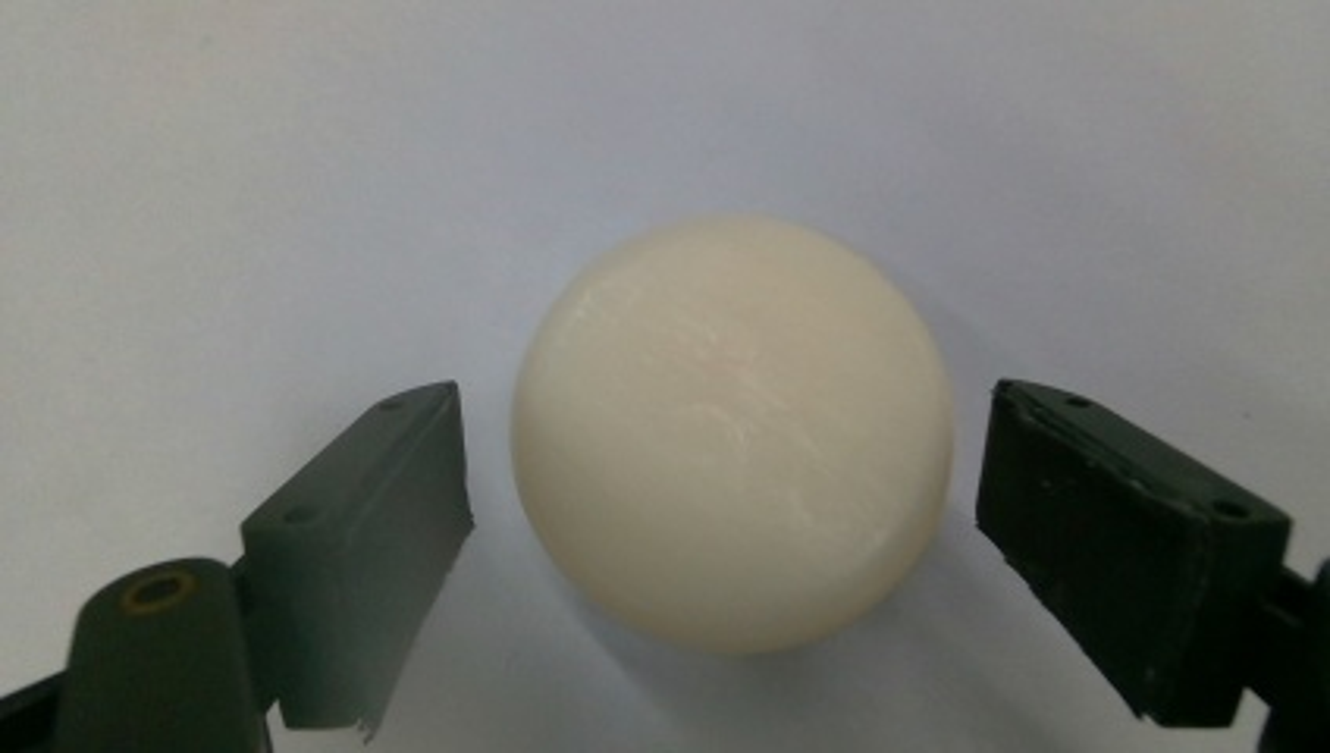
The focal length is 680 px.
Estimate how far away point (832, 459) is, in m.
0.10
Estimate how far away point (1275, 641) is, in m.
0.06
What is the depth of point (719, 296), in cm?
10.4
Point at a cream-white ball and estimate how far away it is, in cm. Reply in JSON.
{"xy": [732, 403], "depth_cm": 9.8}
